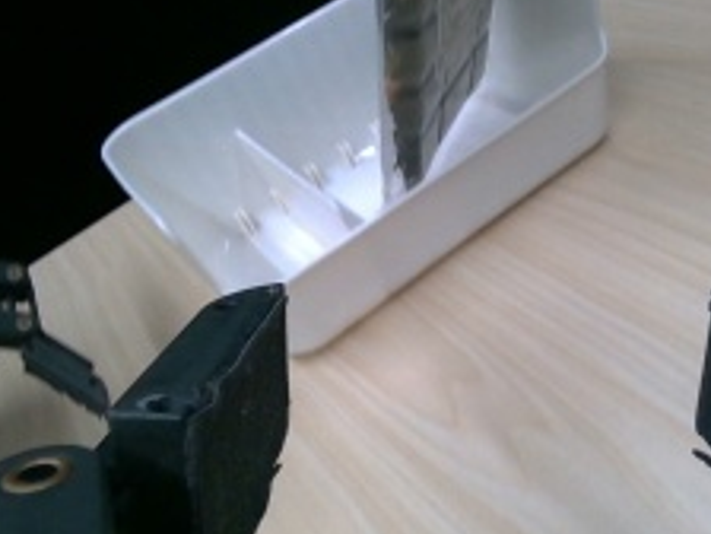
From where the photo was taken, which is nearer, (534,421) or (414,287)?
(534,421)

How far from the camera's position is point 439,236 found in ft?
1.07

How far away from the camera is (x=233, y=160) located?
16.22 inches

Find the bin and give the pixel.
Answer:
(531,96)

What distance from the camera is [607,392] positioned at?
24.9 centimetres

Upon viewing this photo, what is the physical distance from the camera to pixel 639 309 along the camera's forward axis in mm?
269

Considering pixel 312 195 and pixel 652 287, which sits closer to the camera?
pixel 652 287

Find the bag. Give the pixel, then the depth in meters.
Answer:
(439, 7), 0.283 meters

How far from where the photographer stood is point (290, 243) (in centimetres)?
40.0

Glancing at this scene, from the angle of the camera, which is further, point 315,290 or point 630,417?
point 315,290

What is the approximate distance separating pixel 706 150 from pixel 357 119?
0.689 feet

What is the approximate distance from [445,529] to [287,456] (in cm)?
8.2

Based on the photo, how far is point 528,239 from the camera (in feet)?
1.07

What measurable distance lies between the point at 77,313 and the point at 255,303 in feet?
1.26

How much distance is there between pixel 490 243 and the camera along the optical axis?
0.33 meters

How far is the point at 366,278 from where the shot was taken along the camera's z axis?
1.026 ft

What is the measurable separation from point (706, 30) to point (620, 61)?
0.182 ft

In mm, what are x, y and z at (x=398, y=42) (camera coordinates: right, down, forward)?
(17, -87, 269)

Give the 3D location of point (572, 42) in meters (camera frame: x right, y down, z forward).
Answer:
(0.116, -0.120, 0.360)

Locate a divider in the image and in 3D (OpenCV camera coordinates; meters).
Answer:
(280, 192), at (-0.041, -0.042, 0.394)
